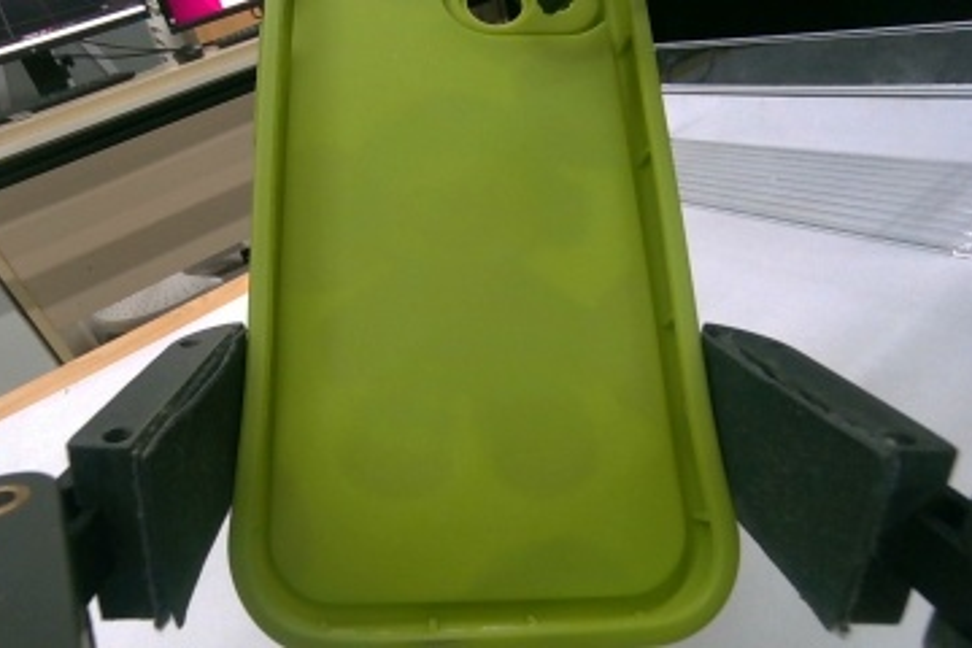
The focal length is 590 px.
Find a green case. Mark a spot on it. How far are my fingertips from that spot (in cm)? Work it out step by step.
Where the fingertips would meet: pixel (458, 363), depth ≈ 11.4 cm
Green case: pixel (481, 503), depth ≈ 9.2 cm
Forward = object depth - fingertip depth = 9.2 - 11.4 = -2.2 cm
Right of the fingertips ≈ 0.2 cm
Down from the fingertips ≈ 2.1 cm
Straight-line distance = sqrt(forward^2 + right^2 + down^2) = sqrt((-2.2)^2 + 0.2^2 + 2.1^2) = 3.0 cm
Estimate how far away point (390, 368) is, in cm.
9.6
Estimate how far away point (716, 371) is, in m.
0.087
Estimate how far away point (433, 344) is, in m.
0.097
